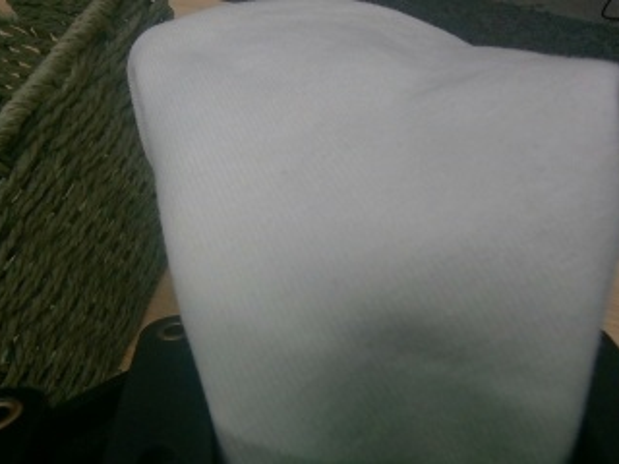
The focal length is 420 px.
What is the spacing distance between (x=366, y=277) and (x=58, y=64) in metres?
0.125

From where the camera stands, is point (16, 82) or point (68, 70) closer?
point (68, 70)

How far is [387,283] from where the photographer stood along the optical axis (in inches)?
2.11

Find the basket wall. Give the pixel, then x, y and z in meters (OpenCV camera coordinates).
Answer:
[6, 211], at (-0.089, -0.006, 0.123)

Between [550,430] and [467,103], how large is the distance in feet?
0.155

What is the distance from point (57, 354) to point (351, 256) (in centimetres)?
15.2

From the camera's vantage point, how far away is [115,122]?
0.514 ft

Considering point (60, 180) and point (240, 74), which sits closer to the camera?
point (240, 74)

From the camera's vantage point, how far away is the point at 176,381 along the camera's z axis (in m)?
0.070

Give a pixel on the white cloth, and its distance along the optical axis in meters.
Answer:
(385, 223), 0.054 meters

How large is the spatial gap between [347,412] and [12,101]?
0.125 meters

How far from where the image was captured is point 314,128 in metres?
0.059

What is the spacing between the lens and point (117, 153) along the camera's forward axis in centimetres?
16.2

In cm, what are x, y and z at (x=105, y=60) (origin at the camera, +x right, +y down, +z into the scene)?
(-7.0, -5.9, 14.4)

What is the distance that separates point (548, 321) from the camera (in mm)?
53

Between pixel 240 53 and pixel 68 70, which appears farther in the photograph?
pixel 68 70

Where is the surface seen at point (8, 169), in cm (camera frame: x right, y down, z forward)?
(-8.6, -1.8, 12.0)

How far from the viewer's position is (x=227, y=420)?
0.064 m

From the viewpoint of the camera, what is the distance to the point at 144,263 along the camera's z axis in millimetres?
200
